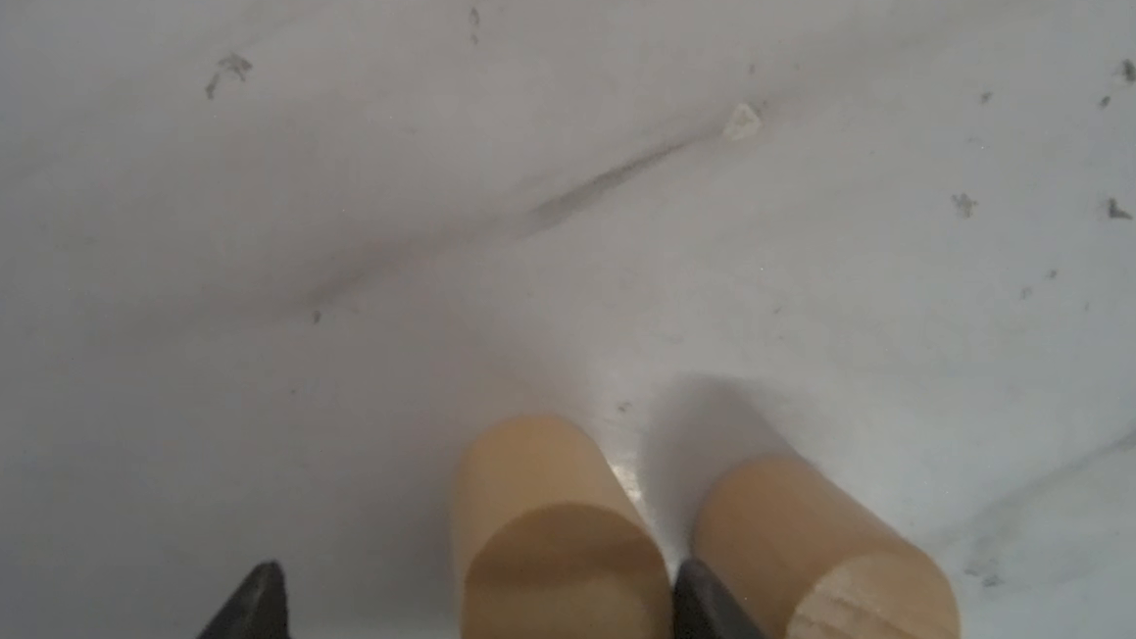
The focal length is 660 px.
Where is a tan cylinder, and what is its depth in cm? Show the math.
Location: (561, 572)
Edge pixels: (456, 577), (662, 558)
Size in pixels = sqrt((662 - 456)^2 + (577 - 558)^2) = 207 px
Real size: about 2.8 cm
Depth = focal length * real size / size in pixels = 660 * 2.8 / 207 = 8.9 cm
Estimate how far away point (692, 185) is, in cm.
11.6
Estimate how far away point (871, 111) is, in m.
0.119
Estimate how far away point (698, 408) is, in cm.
12.0
